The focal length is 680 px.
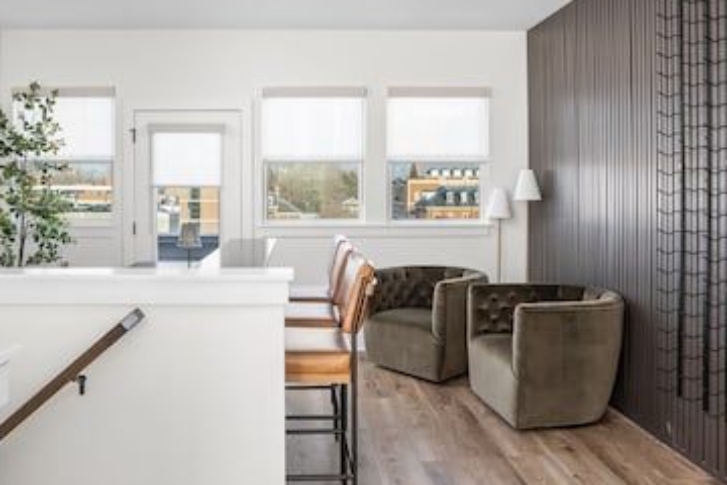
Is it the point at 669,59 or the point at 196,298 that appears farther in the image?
the point at 669,59

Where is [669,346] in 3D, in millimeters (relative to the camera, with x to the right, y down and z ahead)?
(1544, 515, 3636)

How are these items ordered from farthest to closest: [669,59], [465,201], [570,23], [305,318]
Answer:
[465,201] > [570,23] > [669,59] > [305,318]

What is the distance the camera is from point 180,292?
2142 millimetres

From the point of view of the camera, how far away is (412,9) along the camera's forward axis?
472cm

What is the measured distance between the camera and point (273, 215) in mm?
5488

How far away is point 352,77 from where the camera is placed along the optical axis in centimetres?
536

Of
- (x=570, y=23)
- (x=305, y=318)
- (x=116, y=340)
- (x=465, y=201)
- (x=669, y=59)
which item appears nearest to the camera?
(x=116, y=340)

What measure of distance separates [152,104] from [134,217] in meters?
0.92

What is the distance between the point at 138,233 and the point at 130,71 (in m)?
1.29

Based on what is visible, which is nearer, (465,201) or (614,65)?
(614,65)

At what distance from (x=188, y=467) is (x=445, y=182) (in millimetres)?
3778

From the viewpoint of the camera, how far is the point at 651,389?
3843 millimetres

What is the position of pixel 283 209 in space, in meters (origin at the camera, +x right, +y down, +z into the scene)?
(-0.65, -0.28, 5.49)

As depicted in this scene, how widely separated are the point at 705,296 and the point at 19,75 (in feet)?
16.2

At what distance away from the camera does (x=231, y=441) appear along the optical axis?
7.33 feet

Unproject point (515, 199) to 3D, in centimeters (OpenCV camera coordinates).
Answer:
(114, -34, 523)

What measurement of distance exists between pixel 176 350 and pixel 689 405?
2.56 meters

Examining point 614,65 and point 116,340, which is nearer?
point 116,340

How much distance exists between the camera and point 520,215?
5.67m

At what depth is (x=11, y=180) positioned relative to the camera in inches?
197

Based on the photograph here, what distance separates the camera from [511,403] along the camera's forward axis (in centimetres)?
385

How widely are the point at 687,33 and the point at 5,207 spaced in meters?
4.85
